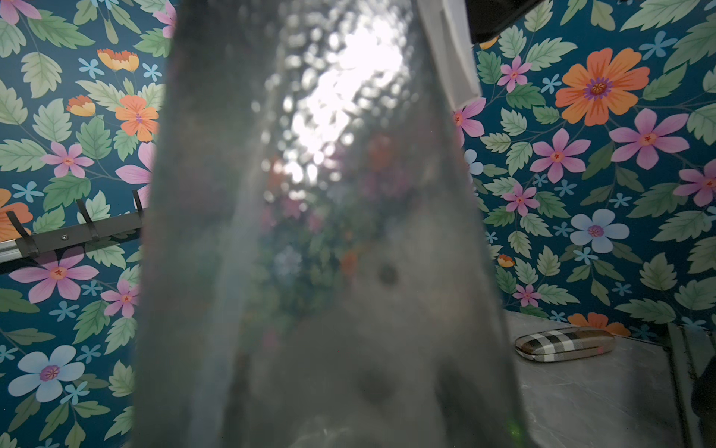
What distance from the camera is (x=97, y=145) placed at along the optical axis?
461mm

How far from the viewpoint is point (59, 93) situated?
16.85 inches

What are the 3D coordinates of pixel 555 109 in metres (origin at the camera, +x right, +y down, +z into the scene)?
(0.422, -0.219, 0.502)

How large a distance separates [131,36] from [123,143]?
0.640 ft

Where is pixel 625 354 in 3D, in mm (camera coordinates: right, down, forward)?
(509, 219, 452)

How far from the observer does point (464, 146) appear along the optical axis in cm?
63.4

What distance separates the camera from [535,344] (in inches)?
17.89

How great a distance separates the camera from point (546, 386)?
420 mm

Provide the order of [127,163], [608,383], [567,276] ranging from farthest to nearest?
[567,276], [127,163], [608,383]

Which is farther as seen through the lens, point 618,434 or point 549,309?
point 549,309

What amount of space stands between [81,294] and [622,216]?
1.042 metres

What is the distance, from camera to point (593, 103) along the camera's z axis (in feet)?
1.521

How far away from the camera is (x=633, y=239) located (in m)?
0.481

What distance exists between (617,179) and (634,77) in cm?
16.3

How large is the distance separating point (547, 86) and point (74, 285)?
0.979 m

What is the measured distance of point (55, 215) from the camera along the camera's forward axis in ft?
1.415

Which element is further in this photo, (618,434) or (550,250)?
(550,250)
